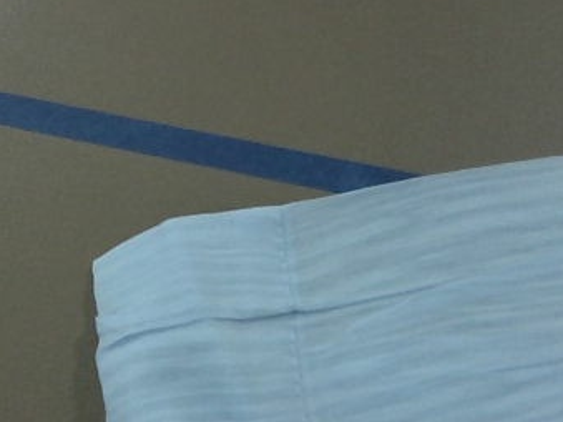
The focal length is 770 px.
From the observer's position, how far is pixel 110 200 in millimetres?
196

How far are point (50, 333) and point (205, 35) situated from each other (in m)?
0.094

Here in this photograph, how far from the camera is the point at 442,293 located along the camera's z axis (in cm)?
18.8

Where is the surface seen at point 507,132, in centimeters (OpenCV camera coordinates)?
(5.8, -2.0, 20.9)

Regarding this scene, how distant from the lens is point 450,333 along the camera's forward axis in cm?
18.4

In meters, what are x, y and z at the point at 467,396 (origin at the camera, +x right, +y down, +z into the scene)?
(0.041, 0.041, 0.178)

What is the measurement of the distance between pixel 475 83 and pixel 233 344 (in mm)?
97

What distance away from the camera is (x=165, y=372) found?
174 millimetres

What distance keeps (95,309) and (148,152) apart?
0.045 m

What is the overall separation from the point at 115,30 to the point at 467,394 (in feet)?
0.439

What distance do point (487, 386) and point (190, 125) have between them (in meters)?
0.097

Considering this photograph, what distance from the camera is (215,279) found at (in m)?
0.186

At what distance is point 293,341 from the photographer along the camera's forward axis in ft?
0.592

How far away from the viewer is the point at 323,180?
0.201m

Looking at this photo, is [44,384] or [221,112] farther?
[221,112]

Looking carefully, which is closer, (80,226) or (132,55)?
(80,226)

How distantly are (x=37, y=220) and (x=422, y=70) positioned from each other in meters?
0.111

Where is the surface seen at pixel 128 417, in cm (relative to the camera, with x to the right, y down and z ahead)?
(-3.4, 4.6, 17.0)

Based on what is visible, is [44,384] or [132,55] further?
[132,55]

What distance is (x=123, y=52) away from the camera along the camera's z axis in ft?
0.704

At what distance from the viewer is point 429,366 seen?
0.180 metres
